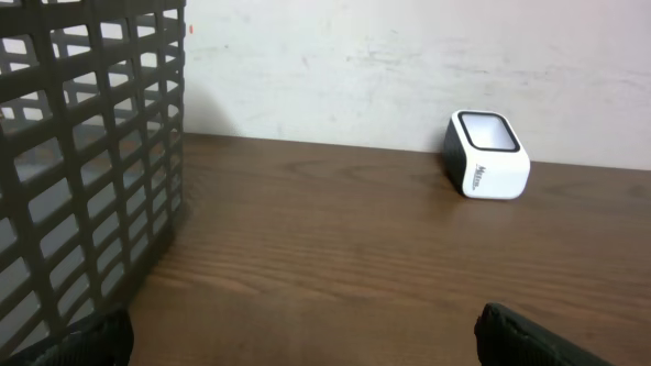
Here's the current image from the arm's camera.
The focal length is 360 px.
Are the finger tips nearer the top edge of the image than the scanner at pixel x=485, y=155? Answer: no
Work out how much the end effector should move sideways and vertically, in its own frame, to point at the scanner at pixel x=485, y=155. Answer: right 235 millimetres; down 79 millimetres
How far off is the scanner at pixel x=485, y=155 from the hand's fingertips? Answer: 440 millimetres
